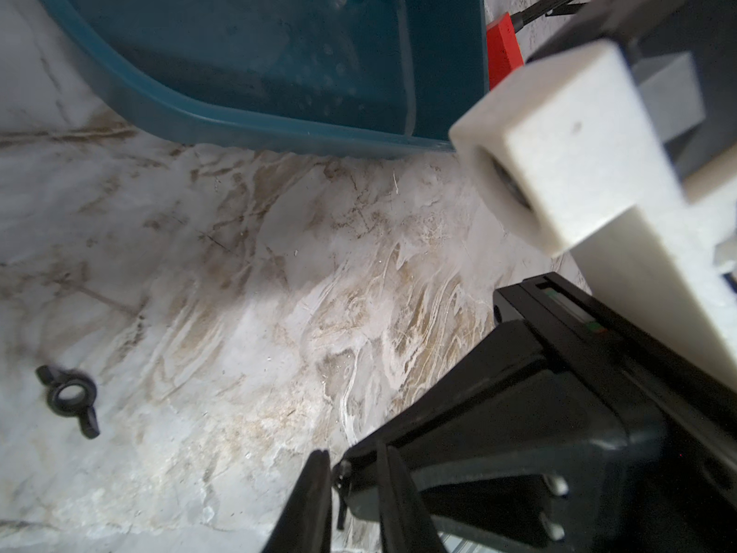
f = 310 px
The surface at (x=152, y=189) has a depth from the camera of 150 millimetres.
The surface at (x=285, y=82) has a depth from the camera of 193 millimetres.
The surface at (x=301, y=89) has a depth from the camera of 201 millimetres.
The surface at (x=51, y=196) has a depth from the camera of 127 millimetres.
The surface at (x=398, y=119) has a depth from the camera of 257 millimetres.
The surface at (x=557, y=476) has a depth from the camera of 80 millimetres.
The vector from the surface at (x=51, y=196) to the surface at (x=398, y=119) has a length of 221 millimetres.
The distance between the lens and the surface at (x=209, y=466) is 167 millimetres.
